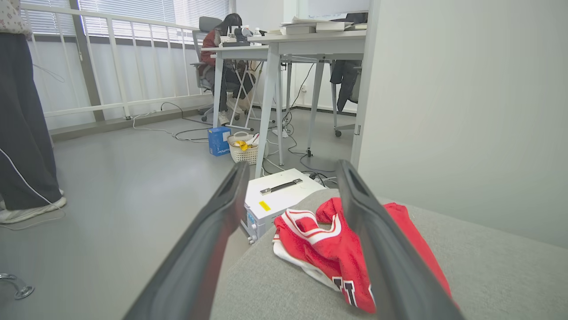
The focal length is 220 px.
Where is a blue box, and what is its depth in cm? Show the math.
Pixel: (218, 134)
Endpoints: (219, 127), (219, 155)
Apparent size = 155 − 127 = 28 px
Actual size ≈ 18.7 cm
Depth = focal length × actual size / apparent size = 220 × 18.7 / 28 = 146.9 cm
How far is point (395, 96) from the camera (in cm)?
60.3
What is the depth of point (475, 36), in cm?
47.2
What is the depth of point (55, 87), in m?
1.603
